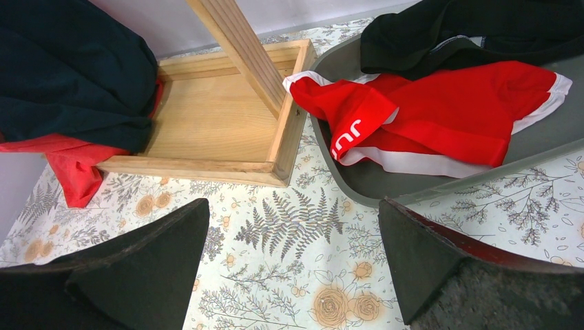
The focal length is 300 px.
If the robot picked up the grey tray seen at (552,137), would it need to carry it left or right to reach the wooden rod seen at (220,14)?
left
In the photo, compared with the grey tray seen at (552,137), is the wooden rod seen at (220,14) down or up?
up
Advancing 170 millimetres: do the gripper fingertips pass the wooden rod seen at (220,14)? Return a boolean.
false
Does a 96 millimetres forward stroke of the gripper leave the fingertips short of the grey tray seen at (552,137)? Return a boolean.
true
